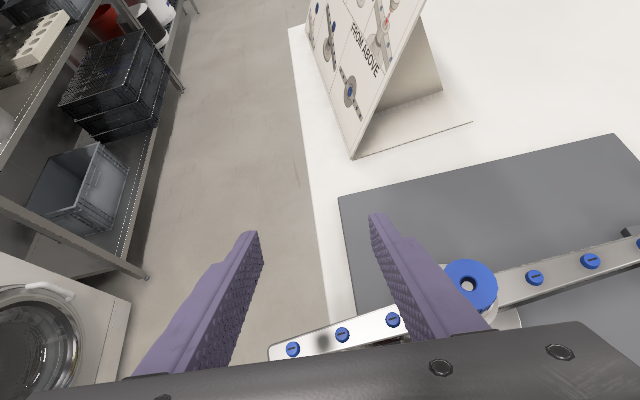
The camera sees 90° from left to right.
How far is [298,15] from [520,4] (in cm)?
244.0

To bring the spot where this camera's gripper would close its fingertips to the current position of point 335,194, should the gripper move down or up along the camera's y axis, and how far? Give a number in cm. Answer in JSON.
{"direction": "up", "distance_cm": 3.3}

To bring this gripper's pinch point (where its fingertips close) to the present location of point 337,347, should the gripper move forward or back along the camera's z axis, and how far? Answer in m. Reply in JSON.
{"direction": "forward", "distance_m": 0.064}

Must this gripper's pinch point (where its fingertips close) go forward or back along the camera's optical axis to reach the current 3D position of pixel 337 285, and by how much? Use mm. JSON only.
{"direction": "forward", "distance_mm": 189}

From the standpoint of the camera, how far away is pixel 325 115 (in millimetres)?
571

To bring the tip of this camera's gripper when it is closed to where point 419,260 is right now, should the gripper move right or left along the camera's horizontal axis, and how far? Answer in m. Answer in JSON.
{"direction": "right", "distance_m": 0.044}

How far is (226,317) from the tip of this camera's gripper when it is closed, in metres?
0.09

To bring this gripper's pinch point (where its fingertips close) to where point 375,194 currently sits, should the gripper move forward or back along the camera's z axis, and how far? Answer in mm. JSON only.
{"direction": "forward", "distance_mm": 233}

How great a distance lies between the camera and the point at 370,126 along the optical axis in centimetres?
52.5

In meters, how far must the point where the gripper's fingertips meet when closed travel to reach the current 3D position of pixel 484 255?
0.25

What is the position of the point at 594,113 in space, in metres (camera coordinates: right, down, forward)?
(0.375, -0.118, 0.438)

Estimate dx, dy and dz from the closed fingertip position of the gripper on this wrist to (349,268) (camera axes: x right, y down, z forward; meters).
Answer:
(0.039, 0.059, 0.186)

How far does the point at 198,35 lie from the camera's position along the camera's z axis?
9.626 ft

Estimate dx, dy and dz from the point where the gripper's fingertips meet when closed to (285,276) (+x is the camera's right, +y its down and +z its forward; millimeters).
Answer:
(-149, 311, 1204)

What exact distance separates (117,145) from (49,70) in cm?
63.6

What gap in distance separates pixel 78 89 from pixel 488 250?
2.33m

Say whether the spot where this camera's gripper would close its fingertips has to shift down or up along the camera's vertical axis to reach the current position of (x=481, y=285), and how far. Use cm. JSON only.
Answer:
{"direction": "down", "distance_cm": 3.6}

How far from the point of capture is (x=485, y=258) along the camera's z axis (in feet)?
1.18

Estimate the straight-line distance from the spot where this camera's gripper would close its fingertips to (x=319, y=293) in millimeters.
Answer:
1181

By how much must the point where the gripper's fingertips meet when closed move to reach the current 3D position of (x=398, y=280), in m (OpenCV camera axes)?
(0.035, 0.007, -0.076)
